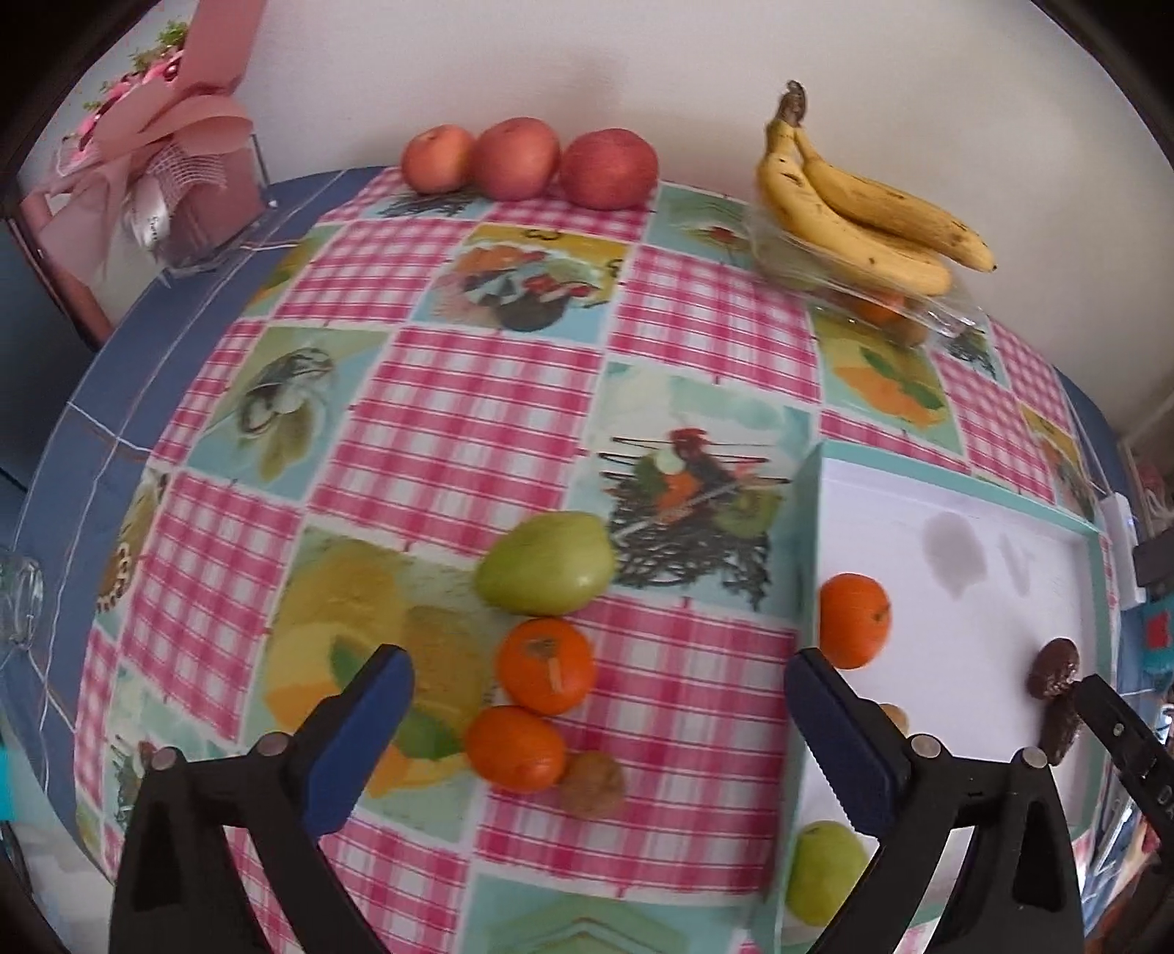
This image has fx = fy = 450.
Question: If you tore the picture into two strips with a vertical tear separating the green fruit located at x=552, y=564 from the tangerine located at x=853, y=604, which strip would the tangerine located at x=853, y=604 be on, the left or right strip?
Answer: right

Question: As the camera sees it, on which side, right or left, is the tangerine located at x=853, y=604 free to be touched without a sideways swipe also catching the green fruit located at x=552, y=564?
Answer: right

